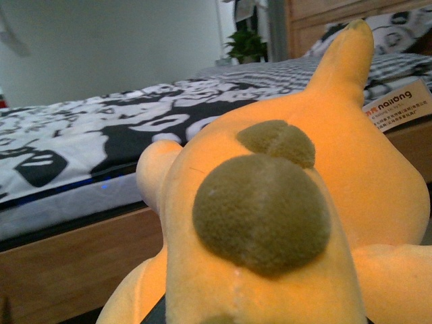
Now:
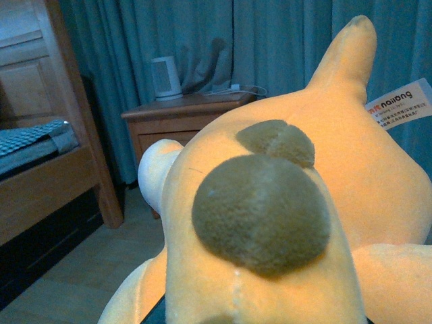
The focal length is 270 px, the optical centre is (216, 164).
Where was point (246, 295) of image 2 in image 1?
moved
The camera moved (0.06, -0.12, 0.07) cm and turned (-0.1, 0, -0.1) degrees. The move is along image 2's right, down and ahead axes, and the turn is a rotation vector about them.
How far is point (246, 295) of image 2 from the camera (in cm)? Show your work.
In image 1: it moved, so can't triangulate
Depth ~ 5.9 cm
